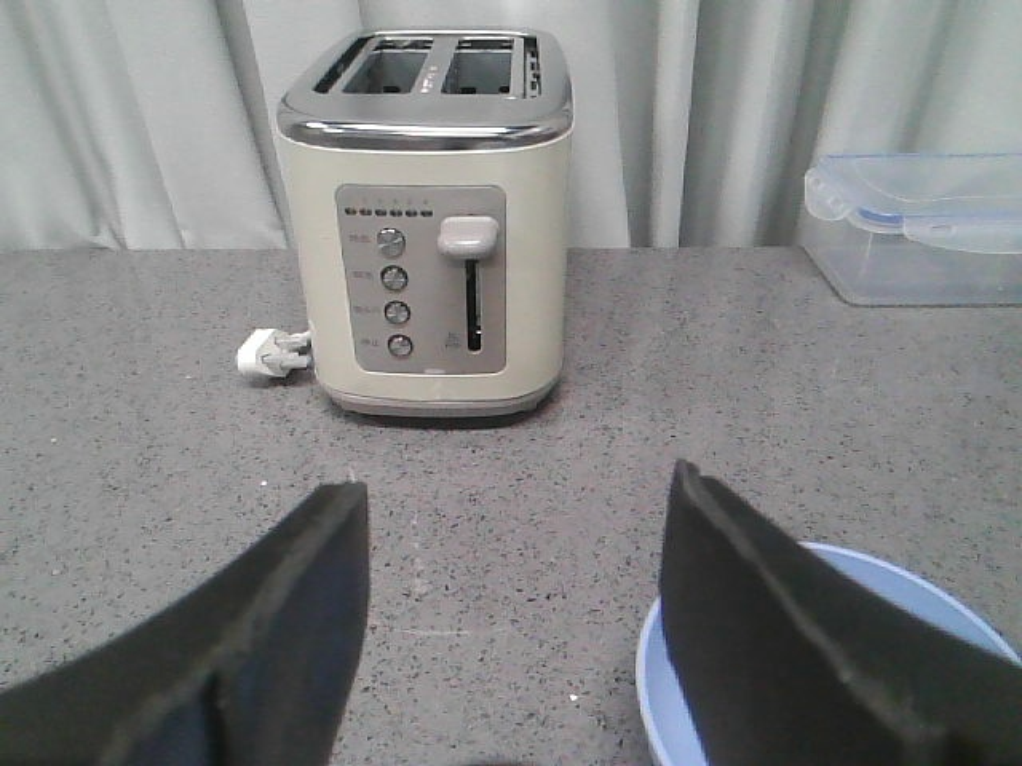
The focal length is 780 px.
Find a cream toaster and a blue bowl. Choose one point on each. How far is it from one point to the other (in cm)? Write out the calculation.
Cream toaster: at (423, 136), depth ~ 36.4 cm
Blue bowl: at (668, 714), depth ~ 28.3 cm
Gap in the image plane ~ 24.9 cm
Depth gap = 36.4 - 28.3 = 8.1 cm
Straight-line distance = sqrt(gap in the image plane**2 + depth gap**2) = sqrt(24.9**2 + 8.1**2) = 26.2 cm
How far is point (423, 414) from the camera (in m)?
0.451
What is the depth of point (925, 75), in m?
0.637
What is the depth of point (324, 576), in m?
0.094
